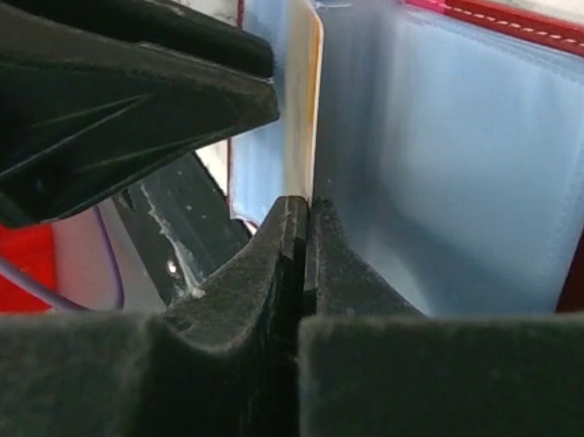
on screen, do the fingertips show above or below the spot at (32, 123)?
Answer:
Below.
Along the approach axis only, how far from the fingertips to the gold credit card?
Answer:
0.041m.
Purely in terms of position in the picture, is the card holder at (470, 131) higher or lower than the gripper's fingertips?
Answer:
Higher.
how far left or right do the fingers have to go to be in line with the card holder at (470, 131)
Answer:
Right: 0.034m.
